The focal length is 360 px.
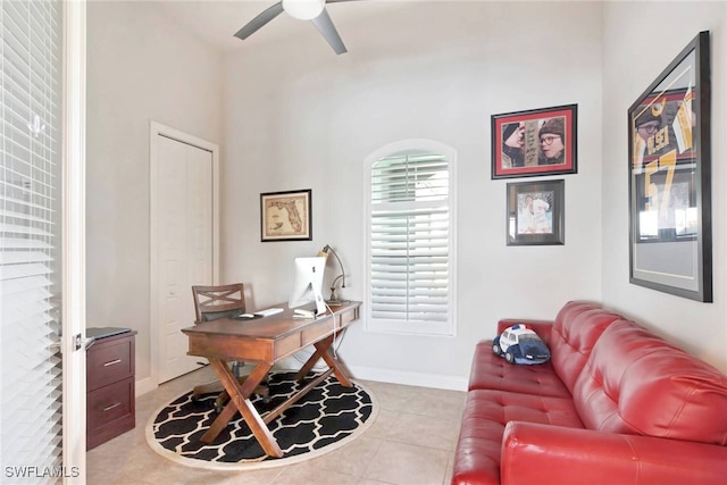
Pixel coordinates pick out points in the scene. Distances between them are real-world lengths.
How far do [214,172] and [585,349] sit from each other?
3910 mm

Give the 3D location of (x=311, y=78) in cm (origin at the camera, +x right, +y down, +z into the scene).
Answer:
(-55, -174, 381)

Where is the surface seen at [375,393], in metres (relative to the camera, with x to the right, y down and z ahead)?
(0.11, 1.34, 3.18)

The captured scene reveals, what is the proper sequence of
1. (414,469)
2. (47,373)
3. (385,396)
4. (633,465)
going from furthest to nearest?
1. (385,396)
2. (414,469)
3. (47,373)
4. (633,465)

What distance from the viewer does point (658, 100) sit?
1.87 metres

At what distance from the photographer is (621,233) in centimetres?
244

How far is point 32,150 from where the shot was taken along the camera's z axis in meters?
1.25

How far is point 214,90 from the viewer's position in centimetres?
413

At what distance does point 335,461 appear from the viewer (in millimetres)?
2168

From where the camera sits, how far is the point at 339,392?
3180 mm

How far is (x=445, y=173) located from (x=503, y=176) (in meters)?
0.50

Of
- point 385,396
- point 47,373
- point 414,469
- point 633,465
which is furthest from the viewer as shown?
point 385,396

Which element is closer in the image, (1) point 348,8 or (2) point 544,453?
(2) point 544,453

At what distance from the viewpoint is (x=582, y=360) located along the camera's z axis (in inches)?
80.4

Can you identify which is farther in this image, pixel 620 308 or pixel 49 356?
pixel 620 308

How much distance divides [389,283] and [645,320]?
1984 millimetres

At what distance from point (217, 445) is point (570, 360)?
90.2 inches

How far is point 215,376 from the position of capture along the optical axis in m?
3.72

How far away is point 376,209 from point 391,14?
1.90 m

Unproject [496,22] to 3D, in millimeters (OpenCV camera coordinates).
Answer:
(1189, -1963, 3197)

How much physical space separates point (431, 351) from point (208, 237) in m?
2.70

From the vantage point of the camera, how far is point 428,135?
11.1 ft

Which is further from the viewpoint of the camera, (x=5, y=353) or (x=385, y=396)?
(x=385, y=396)
